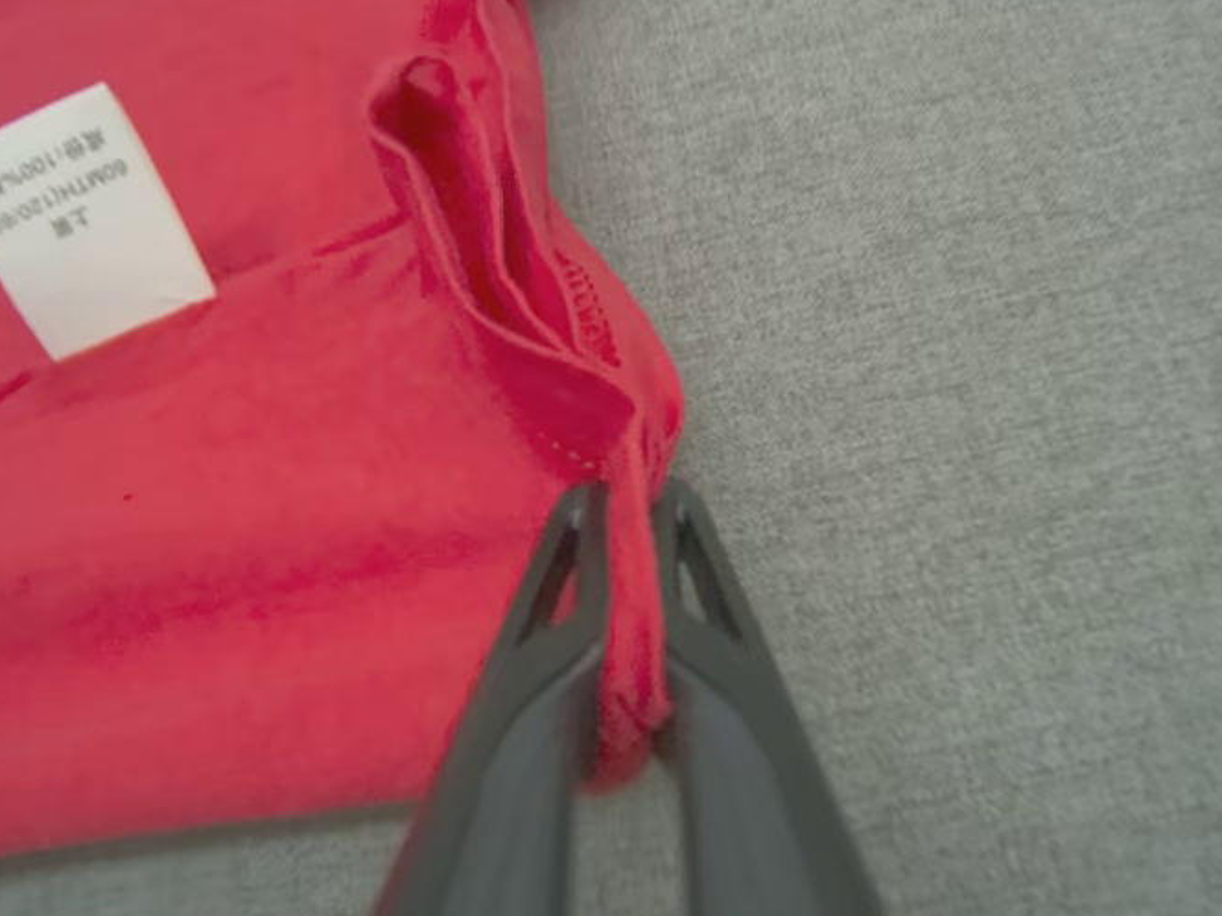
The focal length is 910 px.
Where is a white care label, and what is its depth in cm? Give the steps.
Position in the image: (58, 187)
Endpoints: (22, 116), (128, 329)
Size in the image = sqrt((128 - 22)^2 + (329 - 116)^2) = 238 px
True size ≈ 3.1 cm
Depth = focal length * true size / size in the image = 910 * 3.1 / 238 = 11.9 cm
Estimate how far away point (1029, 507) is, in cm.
11.2
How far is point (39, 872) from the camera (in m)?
0.119
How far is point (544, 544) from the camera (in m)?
0.092
